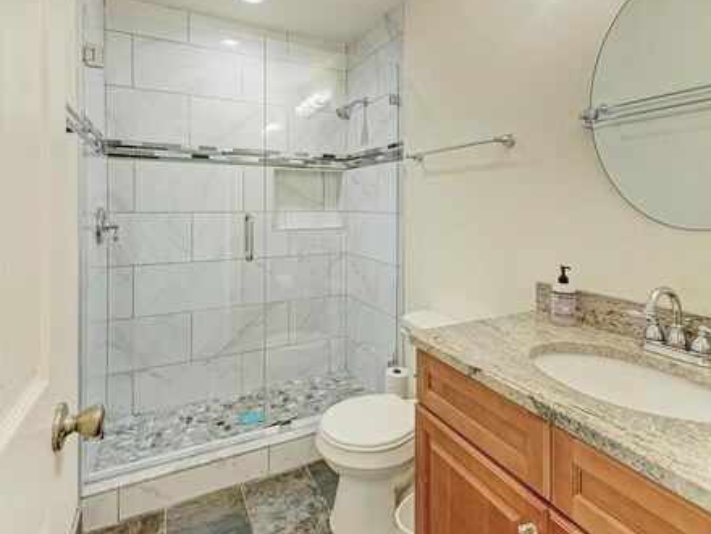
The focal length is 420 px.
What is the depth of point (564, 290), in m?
1.315
